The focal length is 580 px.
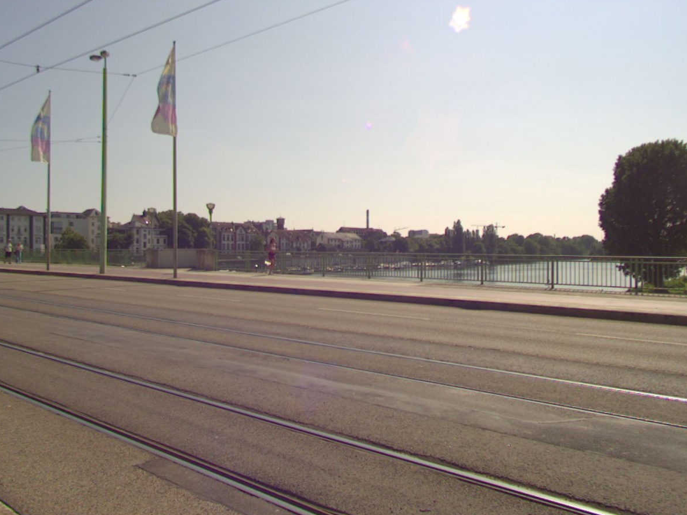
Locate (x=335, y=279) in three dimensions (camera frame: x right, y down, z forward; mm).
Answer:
(-376, 884, 24451)

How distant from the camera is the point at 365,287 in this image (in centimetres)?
1958

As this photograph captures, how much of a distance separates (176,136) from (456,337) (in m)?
18.0

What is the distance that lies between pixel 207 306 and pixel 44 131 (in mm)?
22778

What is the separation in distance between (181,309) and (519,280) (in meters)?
11.6

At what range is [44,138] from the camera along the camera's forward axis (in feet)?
103

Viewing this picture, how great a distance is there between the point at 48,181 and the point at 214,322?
84.7ft

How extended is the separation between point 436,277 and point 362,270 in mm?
3369

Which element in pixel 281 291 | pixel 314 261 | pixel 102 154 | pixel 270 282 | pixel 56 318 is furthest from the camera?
pixel 102 154

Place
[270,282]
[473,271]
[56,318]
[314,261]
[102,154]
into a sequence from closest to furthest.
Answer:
[56,318]
[473,271]
[270,282]
[314,261]
[102,154]

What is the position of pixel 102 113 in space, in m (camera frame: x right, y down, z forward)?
(-11.97, -6.95, 27.88)

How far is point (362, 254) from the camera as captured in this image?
2399cm

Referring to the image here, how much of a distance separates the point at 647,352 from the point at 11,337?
30.8ft

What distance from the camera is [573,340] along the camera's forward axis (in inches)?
379

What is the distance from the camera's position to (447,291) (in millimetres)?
18378

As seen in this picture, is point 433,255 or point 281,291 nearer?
point 281,291

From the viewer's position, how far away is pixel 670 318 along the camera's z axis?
41.4 ft

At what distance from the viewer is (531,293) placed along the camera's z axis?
17.5 metres

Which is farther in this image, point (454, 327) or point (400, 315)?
point (400, 315)

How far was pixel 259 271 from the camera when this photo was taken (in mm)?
26852

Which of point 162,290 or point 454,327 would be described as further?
point 162,290

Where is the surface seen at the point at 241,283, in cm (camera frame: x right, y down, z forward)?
(-389, 98, 2195)

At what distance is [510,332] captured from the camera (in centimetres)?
1057
